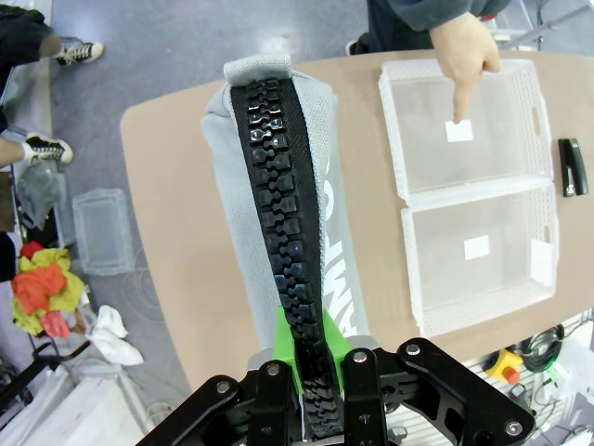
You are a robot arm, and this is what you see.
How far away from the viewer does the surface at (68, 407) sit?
The camera's distance to the surface at (68, 407) comes out to 1184 mm.
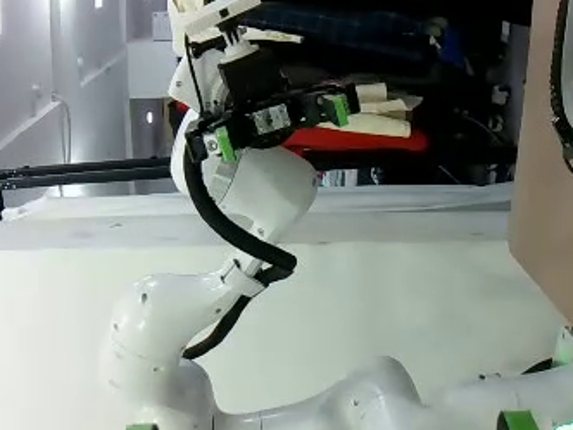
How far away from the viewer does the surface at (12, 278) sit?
The camera's distance to the surface at (12, 278) comes out to 1782 mm.
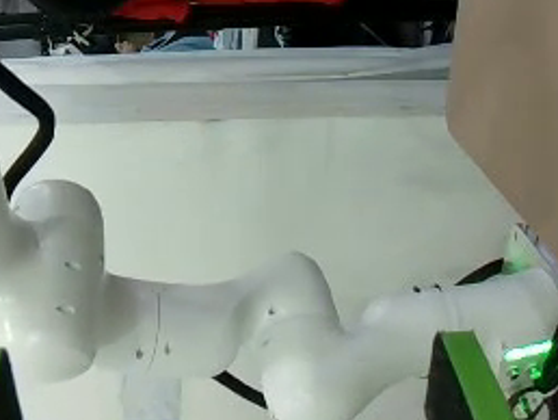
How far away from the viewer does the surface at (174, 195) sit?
The camera's distance to the surface at (174, 195) comes out to 1855 mm.
